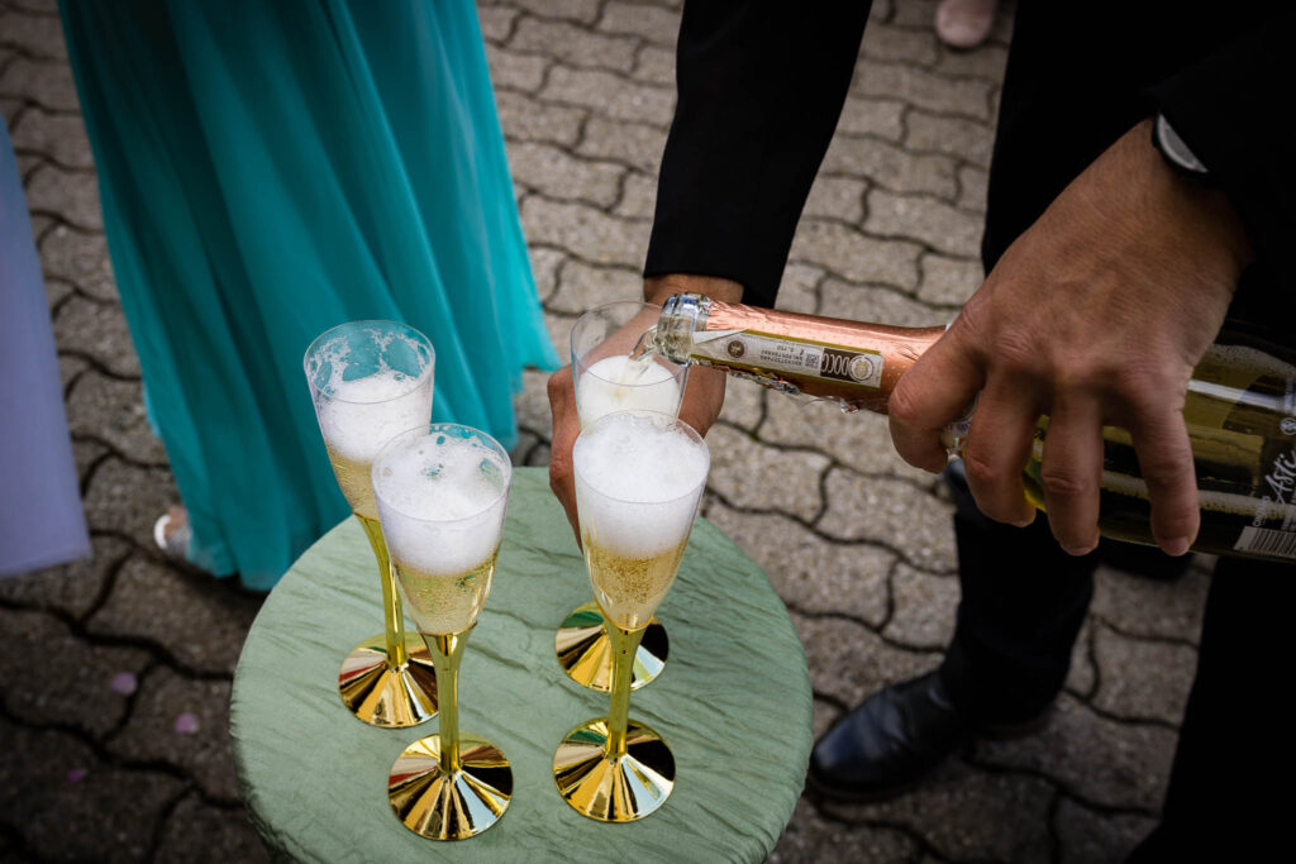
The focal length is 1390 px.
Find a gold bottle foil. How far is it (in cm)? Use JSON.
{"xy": [794, 348], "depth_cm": 58.5}
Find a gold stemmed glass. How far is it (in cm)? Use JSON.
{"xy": [443, 606], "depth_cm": 56.6}
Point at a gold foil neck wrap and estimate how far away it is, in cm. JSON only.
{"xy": [834, 337], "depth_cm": 58.2}
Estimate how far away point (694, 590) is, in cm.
76.1
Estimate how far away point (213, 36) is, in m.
0.766
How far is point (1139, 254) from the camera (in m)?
0.515
